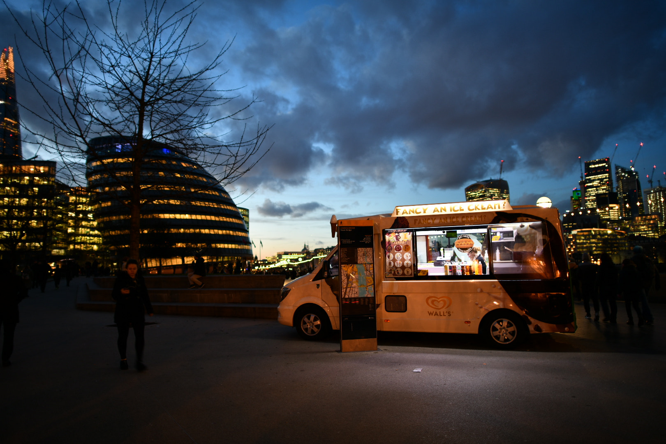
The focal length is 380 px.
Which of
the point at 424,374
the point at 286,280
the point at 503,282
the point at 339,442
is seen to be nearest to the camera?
the point at 339,442

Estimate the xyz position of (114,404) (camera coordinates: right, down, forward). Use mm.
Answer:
(-2554, 2132, 4402)

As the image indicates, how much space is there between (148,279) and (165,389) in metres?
13.7

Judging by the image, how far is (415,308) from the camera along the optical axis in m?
7.59

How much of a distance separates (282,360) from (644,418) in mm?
4800

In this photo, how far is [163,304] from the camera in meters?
13.1

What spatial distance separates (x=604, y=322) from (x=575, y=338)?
279 centimetres

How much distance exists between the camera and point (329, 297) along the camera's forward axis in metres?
8.03

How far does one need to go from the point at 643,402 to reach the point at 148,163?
10.5 meters

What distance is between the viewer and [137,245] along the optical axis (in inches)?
399

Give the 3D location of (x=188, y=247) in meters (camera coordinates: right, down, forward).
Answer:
(-27.93, 4.97, 72.94)

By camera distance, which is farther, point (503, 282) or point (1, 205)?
point (1, 205)

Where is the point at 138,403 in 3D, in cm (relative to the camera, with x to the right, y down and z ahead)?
(-227, 213, 441)

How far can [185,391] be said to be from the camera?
15.8 ft

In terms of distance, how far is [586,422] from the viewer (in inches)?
147

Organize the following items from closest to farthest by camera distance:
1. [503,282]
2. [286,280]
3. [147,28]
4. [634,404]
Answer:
[634,404]
[503,282]
[147,28]
[286,280]

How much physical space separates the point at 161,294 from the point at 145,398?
32.8 feet

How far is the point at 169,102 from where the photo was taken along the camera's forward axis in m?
9.70

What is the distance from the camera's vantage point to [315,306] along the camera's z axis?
8195 mm

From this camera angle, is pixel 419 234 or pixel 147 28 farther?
pixel 147 28

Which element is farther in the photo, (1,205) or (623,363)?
(1,205)

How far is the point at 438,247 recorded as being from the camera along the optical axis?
7691 mm

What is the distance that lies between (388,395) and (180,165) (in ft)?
31.8
